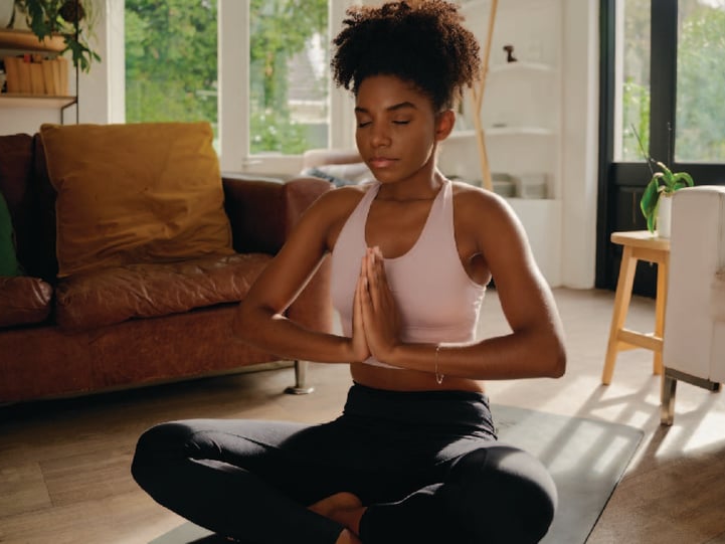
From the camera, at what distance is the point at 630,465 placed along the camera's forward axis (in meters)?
2.02

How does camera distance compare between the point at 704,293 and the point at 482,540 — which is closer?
the point at 482,540

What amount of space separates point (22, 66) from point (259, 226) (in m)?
2.25

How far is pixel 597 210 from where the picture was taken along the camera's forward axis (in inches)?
189

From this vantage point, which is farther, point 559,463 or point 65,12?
point 65,12

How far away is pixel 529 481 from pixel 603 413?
4.89ft

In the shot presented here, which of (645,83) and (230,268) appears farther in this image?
(645,83)

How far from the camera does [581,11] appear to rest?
4.68 m

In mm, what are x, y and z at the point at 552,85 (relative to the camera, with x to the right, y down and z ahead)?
(1175, -1149, 4924)

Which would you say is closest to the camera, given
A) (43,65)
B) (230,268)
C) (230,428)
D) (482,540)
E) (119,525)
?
(482,540)

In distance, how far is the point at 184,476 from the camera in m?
1.18

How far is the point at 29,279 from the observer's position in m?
2.34

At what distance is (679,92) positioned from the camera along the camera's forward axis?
4.30 metres

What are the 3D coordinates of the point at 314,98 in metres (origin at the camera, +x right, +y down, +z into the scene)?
(-0.34, -1.22, 5.62)

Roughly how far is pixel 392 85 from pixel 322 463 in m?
0.61

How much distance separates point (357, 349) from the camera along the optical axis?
1.22 m

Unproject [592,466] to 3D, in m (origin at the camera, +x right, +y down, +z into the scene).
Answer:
(0.58, 0.49, 2.01)

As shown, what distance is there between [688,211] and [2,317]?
195 centimetres

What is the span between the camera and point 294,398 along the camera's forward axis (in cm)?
259

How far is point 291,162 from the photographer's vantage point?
5.49m

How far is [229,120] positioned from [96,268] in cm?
284

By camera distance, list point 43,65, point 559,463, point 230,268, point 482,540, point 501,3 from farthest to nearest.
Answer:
point 501,3
point 43,65
point 230,268
point 559,463
point 482,540

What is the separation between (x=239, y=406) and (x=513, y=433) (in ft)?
2.77
